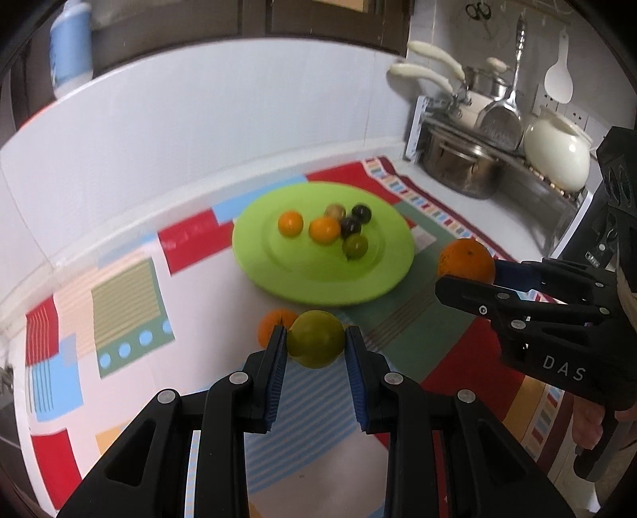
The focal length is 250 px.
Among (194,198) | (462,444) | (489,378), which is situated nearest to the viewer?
(462,444)

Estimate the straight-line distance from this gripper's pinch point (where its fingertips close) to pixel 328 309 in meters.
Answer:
0.108

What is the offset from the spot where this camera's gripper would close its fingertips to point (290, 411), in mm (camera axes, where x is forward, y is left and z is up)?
(40, 20, -77)

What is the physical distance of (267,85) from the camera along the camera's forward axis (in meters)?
0.256

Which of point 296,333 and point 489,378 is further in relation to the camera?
point 489,378

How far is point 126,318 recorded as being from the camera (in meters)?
0.210

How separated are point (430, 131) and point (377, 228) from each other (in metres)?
0.289

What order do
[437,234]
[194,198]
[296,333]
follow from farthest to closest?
[437,234] → [194,198] → [296,333]

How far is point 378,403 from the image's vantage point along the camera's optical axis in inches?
2.74

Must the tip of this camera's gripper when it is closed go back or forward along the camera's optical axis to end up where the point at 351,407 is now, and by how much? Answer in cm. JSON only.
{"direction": "forward", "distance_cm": 4.4}

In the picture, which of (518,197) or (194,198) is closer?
(194,198)

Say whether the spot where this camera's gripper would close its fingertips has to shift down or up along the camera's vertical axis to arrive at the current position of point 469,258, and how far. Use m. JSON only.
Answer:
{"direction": "up", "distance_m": 0.042}

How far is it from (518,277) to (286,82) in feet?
1.151

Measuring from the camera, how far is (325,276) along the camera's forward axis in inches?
10.11

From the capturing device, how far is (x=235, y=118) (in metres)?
0.266

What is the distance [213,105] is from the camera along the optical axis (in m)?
0.235

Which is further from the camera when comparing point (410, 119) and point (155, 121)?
point (410, 119)

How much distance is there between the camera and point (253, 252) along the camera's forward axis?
262 millimetres

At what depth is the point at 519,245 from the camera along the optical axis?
33.3cm

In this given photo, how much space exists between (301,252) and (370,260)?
3.15 inches

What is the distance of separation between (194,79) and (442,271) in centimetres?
32.2

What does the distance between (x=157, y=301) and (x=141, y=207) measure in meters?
0.134

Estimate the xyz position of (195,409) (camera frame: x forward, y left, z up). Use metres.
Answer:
(0.066, 0.041, -0.047)

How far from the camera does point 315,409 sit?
0.565 ft

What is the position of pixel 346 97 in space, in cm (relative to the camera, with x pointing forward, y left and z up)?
(33.6, -5.2, 29.0)

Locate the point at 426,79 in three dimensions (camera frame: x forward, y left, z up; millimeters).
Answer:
(315, -206, 354)

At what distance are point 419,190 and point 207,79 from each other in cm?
39.2
